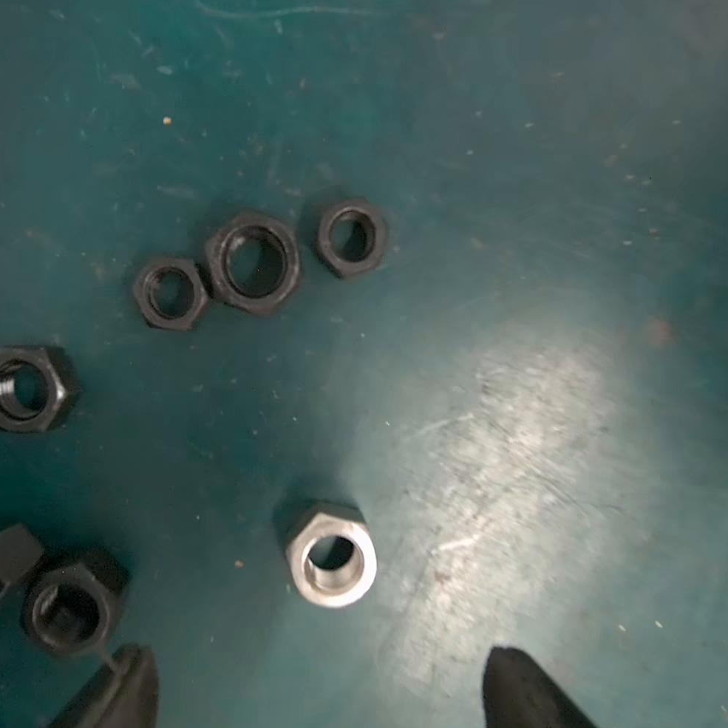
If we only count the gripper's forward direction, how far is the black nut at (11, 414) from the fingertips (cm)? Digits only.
4.9
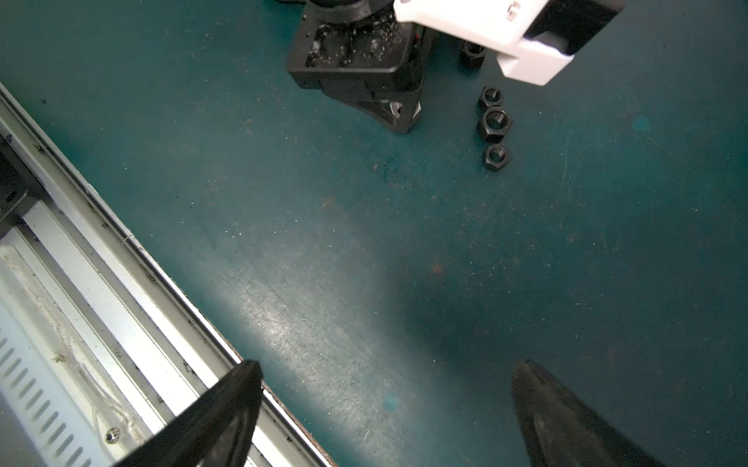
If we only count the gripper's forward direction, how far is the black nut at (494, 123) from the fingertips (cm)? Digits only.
17.7
